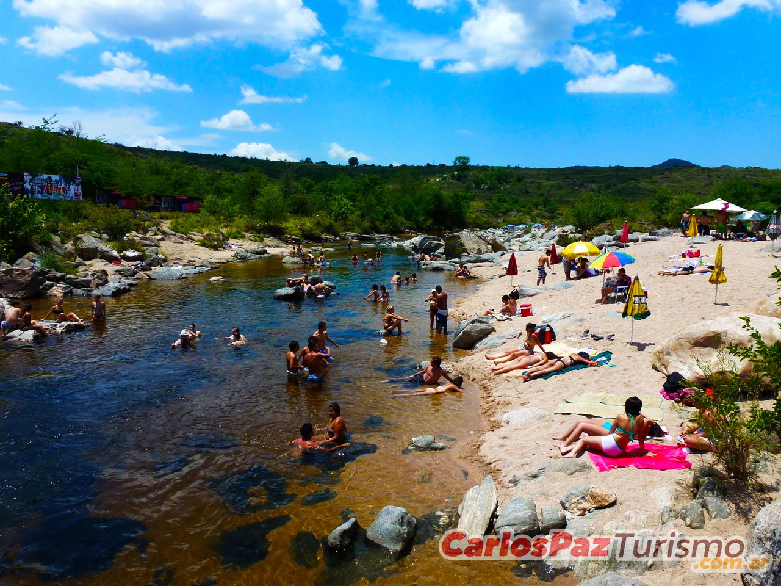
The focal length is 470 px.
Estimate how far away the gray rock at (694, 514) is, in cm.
559.4
